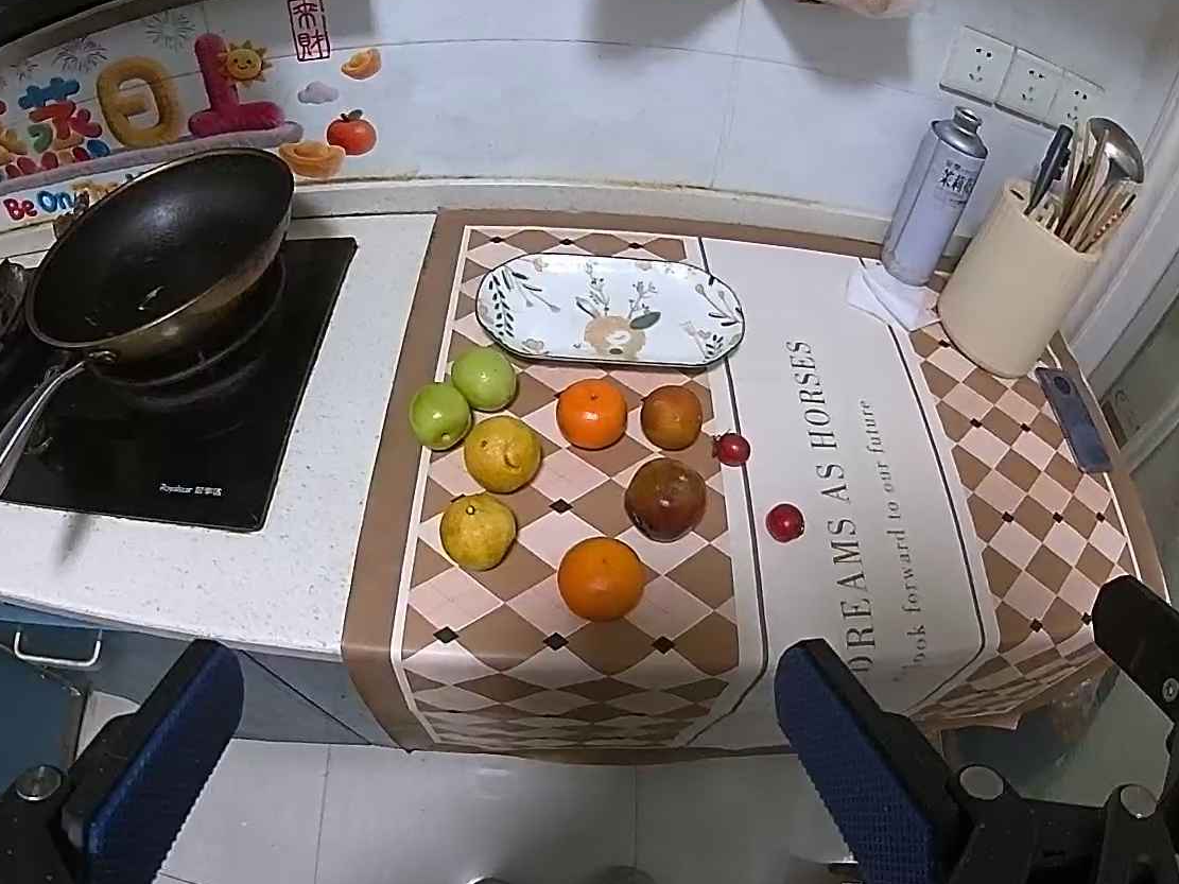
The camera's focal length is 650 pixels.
**If the dark red apple at (666,499) were stacked directly on top of the black wok at (162,253), which way would the dark red apple at (666,499) have to shift sideways in the image: right or left?**
Left

**Is the strip of image to the left of the black wok at (162,253) wider than the strip to its right?**
No

